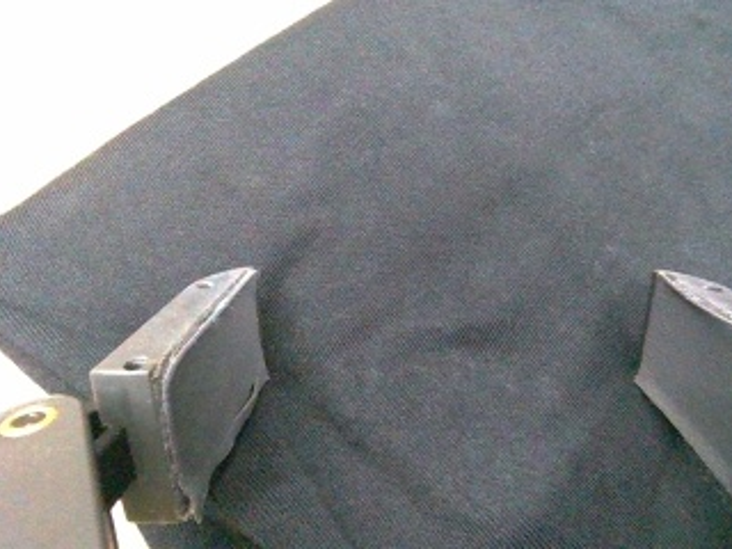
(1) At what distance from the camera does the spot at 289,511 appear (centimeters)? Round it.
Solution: 9 centimeters
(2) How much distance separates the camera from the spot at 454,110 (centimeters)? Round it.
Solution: 17 centimeters
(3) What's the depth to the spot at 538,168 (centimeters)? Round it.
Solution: 16 centimeters
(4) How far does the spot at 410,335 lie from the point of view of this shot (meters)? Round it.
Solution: 0.12 meters
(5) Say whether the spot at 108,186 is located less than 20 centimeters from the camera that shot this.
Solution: Yep
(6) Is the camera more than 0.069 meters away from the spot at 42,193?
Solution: Yep
